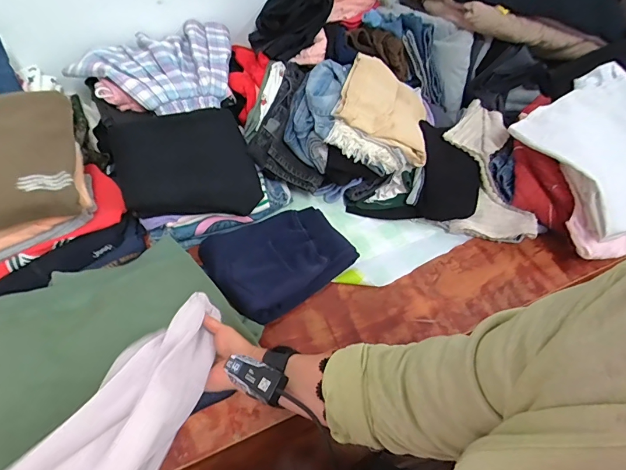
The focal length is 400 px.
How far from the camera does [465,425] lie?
305 mm

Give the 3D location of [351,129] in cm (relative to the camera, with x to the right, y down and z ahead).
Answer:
(7.9, -21.7, 81.9)

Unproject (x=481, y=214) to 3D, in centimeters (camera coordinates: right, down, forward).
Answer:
(37.7, -4.6, 88.8)

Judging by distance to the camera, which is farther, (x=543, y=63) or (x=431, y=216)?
(x=543, y=63)

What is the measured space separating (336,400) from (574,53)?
3.619ft

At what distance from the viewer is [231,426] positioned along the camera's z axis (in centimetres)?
69.9

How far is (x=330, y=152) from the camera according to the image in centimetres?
84.5

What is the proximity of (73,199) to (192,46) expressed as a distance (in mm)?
475

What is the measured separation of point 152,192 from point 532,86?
0.920m

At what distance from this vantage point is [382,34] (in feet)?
3.069

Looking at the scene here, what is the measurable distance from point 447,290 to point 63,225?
766mm

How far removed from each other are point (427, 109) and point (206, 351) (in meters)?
0.793

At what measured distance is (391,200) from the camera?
2.975ft

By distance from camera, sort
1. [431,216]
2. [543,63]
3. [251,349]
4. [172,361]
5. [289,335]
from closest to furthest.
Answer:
1. [172,361]
2. [251,349]
3. [289,335]
4. [431,216]
5. [543,63]

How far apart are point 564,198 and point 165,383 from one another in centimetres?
81.2

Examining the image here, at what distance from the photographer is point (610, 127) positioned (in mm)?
810

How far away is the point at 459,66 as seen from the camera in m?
0.968

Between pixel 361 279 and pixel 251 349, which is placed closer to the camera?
pixel 251 349

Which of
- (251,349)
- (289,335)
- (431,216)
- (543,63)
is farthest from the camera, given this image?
(543,63)

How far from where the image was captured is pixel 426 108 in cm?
100.0

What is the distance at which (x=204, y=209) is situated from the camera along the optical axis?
805 mm

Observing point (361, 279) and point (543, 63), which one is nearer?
point (361, 279)

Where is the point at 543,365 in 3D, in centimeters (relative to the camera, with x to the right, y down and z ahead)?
(12.9, 7.3, 22.3)
